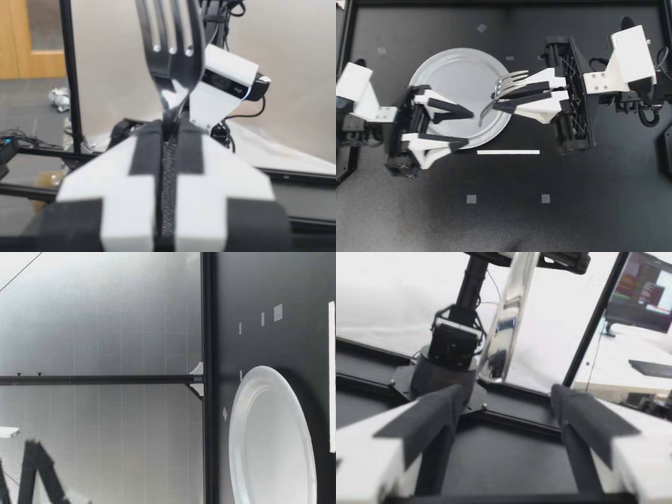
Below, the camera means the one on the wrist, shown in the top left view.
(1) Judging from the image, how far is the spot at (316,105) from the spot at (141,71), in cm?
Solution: 44.9 cm
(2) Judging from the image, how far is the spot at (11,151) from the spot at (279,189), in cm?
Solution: 65.0 cm
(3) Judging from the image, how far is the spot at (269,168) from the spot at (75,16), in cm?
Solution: 56.4 cm
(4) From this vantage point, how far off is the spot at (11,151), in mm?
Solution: 830 mm
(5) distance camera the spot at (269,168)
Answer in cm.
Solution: 81.0 cm
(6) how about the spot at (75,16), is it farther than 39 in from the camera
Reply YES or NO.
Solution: NO
